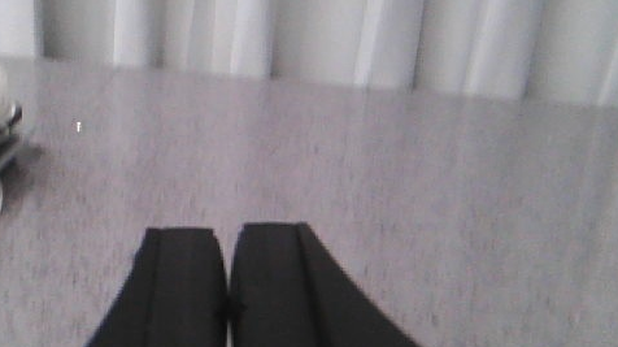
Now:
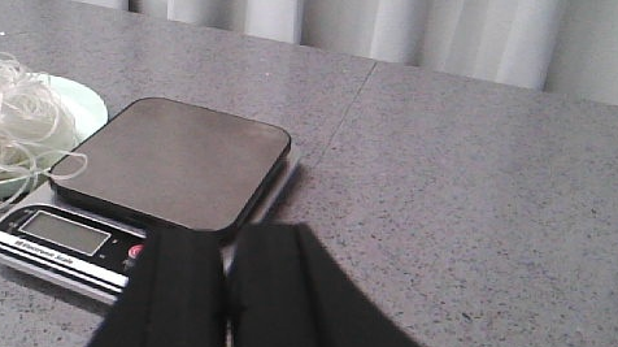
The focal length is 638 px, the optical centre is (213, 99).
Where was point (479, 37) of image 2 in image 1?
[211, 38]
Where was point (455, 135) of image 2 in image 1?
[194, 112]
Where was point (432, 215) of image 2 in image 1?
[175, 168]
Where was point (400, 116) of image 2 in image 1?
[143, 103]
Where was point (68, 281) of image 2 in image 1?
out of view
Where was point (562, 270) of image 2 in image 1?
[292, 192]
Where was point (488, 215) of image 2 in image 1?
[226, 162]
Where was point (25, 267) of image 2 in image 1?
out of view
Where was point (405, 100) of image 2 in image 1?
[148, 92]
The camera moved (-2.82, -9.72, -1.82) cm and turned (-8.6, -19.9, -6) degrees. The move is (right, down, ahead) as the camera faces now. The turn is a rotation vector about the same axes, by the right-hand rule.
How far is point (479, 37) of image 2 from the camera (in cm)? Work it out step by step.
Match in image 1: (211, 38)
Lens distortion: small
Without the rotation = (211, 38) rotated by (8.6, 19.9, 6) degrees = (458, -56)
Shift in y = -56 - 37 = -93 px
Pixels from centre = -56 - 99 = -155 px
Depth = (focal length × move down - pixels from centre × move ahead) / shift = (638 × (-9.72) - (-155) × (-1.82)) / (-93) = (-6201.36 - 282.1) / (-93) = -6483.46 / (-93) = 69.7 cm
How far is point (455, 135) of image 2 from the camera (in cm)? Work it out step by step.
Match in image 1: (194, 112)
Lens distortion: small
Without the rotation = (194, 112) rotated by (8.6, 19.9, 6) degrees = (427, 23)
Shift in y = 23 - 135 = -112 px
Pixels from centre = 23 - 99 = -76 px
Depth = (focal length × move down - pixels from centre × move ahead) / shift = (638 × (-9.72) - (-76) × (-1.82)) / (-112) = (-6201.36 - 138.32) / (-112) = -6339.68 / (-112) = 56.6 cm
